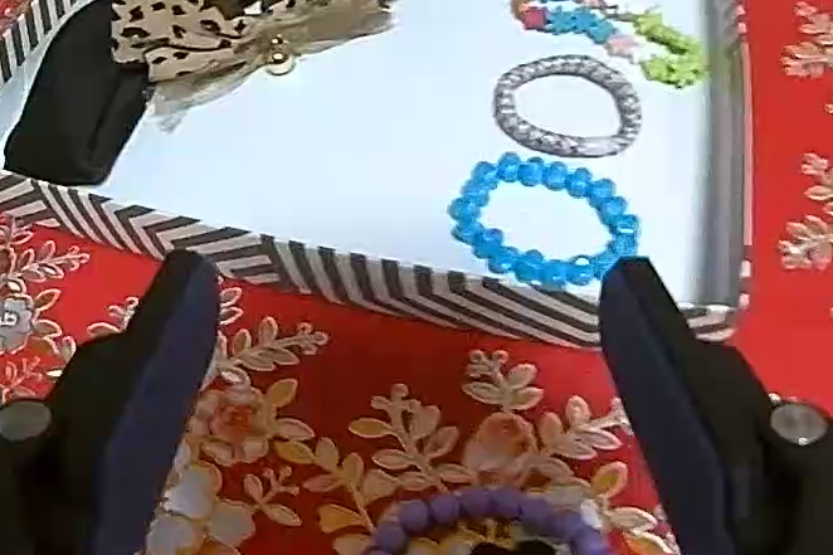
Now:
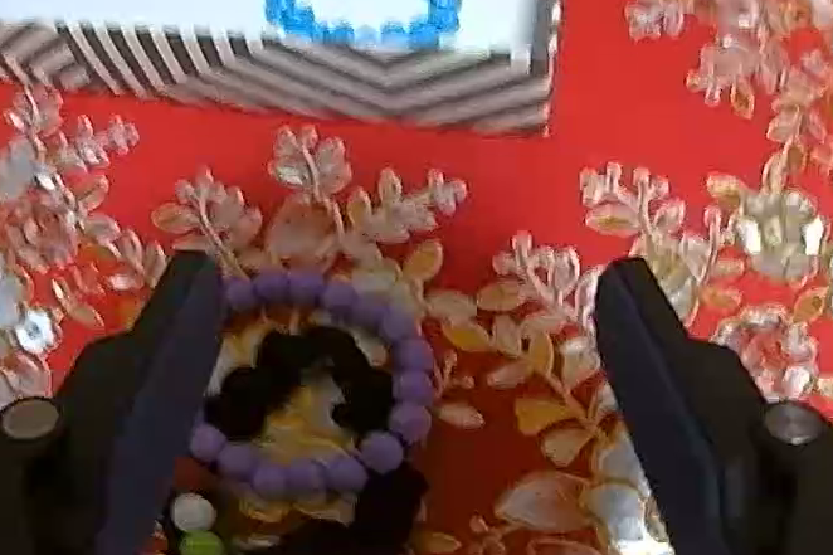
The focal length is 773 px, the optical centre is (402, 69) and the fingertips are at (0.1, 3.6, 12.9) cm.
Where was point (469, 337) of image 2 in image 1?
[649, 545]
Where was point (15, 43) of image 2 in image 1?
[206, 241]
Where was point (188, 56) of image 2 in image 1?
[400, 284]
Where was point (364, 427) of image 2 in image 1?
out of view
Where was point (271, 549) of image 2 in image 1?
out of view
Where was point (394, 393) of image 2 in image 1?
out of view
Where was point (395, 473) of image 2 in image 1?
out of view
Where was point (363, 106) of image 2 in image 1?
[558, 336]
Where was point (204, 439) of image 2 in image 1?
out of view
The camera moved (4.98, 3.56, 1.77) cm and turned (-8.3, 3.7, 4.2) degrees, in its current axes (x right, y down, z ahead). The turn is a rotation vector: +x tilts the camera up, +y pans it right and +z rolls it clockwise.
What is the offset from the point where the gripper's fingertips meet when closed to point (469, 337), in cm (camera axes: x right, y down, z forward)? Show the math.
In image 1: (649, 545)
Lens distortion: too large to triangulate
Depth by eye ≈ 18.5 cm
Right of the camera ≈ 1.7 cm
Down from the camera ≈ 6.7 cm
From the fingertips = (right, down, depth) - fingertips = (1.7, 6.7, 18.5) - (0.1, 3.6, 12.9) = (1.6, 3.1, 5.6) cm
Is that point where the fingertips would close? no
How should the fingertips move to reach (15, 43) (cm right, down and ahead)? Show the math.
In image 1: (206, 241)
Lens distortion: too large to triangulate
Depth by eye ≈ 23.6 cm
Right of the camera ≈ -13.0 cm
Down from the camera ≈ -0.9 cm
From the fingertips = (right, down, depth) - fingertips = (-13.0, -0.9, 23.6) - (0.1, 3.6, 12.9) = (-13.1, -4.5, 10.7) cm
Is that point where the fingertips would close? no
